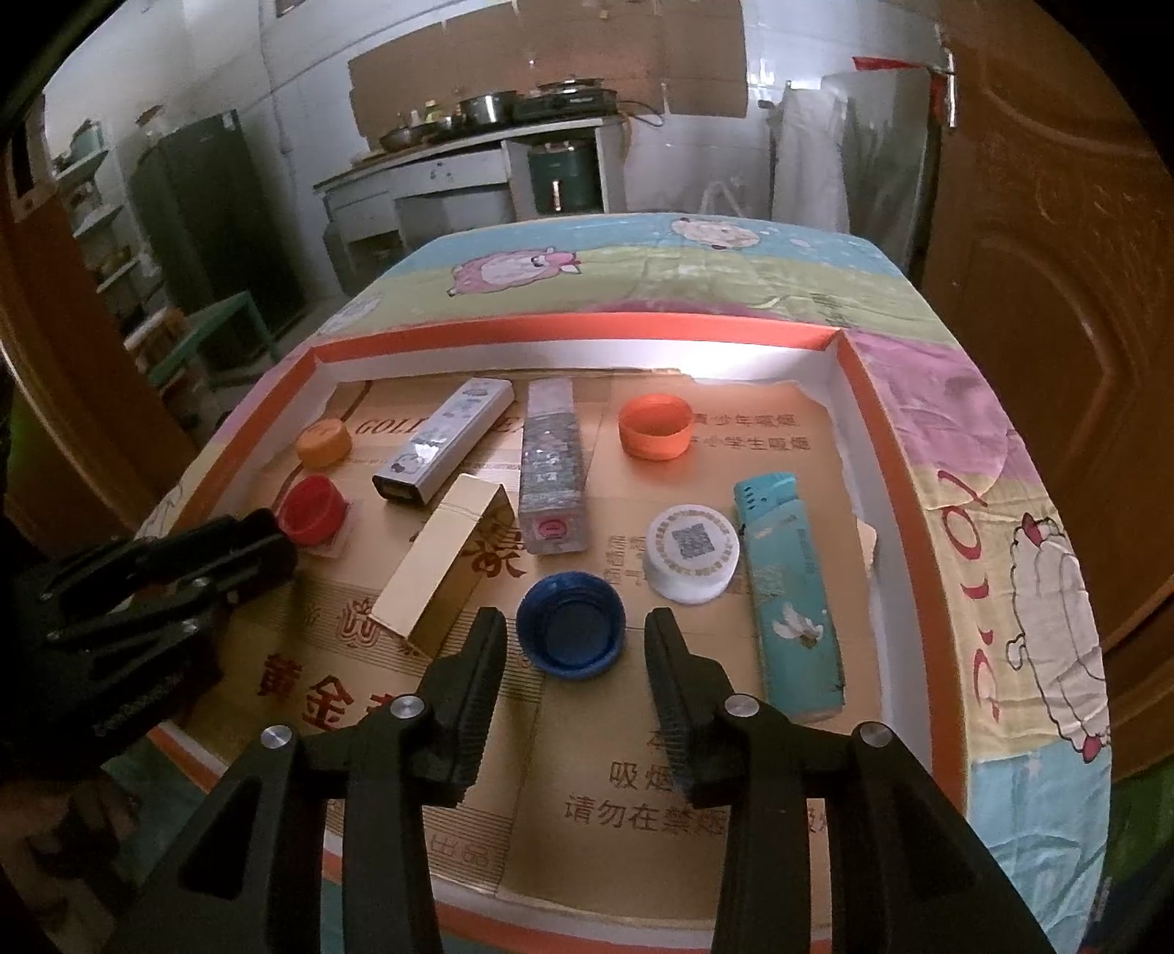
Seen from the camera, the blue cap seen at (572, 614) lies at a depth of 5.0 inches.
Width-wise, the white cap seen at (690, 544) comes in at 1.1 inches.
Between the teal box seen at (797, 630) and the orange cap seen at (323, 442), the one that lies farther from the camera is the orange cap.
